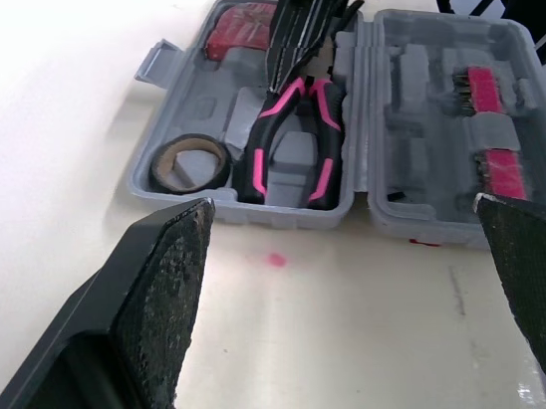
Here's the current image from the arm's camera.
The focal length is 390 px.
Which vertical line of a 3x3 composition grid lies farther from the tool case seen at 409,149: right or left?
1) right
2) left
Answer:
2) left
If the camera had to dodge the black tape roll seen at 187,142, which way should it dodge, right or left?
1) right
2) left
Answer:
1) right
